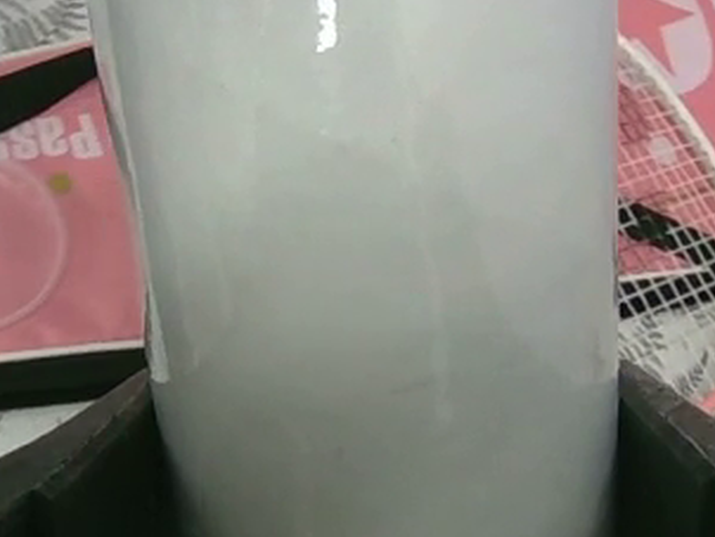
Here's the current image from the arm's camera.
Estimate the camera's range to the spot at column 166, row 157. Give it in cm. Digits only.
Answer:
8.9
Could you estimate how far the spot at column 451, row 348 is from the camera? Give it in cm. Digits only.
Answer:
9.1
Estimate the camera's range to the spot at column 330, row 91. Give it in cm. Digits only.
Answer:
8.1
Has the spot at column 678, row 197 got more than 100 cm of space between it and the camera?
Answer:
Nope
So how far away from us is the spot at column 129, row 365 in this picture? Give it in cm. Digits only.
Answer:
31.8
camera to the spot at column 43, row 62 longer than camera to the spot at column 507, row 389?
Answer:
Yep
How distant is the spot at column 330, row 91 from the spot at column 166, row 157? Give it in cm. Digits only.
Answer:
1.9
